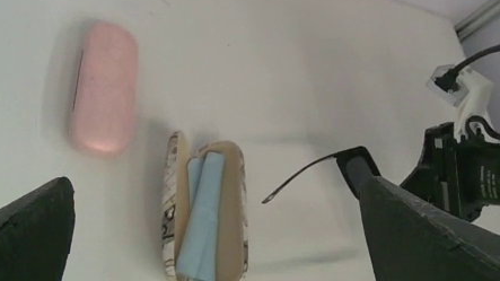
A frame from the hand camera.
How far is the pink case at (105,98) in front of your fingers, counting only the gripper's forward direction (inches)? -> 10.1 in
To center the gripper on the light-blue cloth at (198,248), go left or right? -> left
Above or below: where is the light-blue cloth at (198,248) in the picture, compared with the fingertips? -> below
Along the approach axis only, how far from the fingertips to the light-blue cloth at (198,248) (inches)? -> 5.3 in
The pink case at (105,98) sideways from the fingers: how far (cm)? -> 11.6 cm to the left
